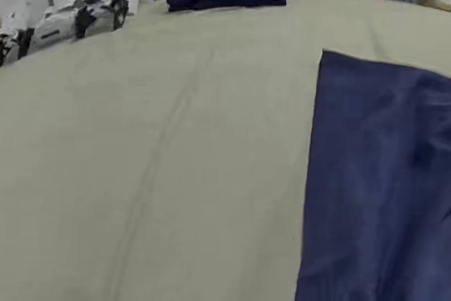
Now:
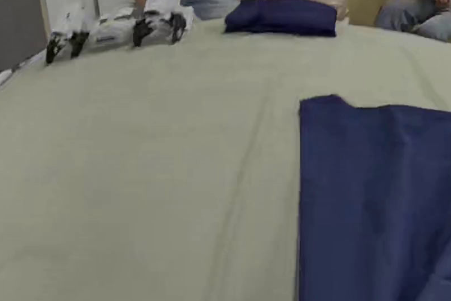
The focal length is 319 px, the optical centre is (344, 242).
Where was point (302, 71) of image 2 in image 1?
[243, 46]
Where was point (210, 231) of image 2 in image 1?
[110, 257]
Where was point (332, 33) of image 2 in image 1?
[281, 2]
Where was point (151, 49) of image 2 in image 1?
[92, 40]
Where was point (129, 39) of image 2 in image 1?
[72, 31]
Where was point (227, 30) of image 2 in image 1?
[170, 9]
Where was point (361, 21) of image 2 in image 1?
out of view
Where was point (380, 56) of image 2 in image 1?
[334, 21]
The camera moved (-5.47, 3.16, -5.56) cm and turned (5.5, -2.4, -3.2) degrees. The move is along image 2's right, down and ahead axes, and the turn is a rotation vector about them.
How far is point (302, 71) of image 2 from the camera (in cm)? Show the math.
Match in image 1: (243, 46)
Lens distortion: too large to triangulate
Estimated depth ≈ 53.2 cm
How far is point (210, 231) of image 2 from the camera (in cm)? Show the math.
Match in image 1: (110, 257)
Lens distortion: too large to triangulate
Estimated depth ≈ 26.6 cm
